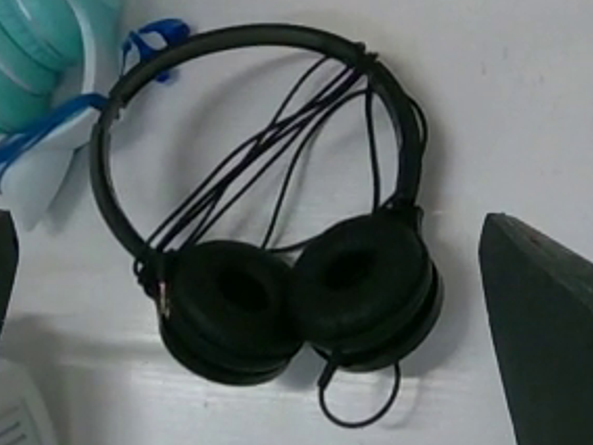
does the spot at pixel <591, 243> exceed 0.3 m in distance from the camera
yep
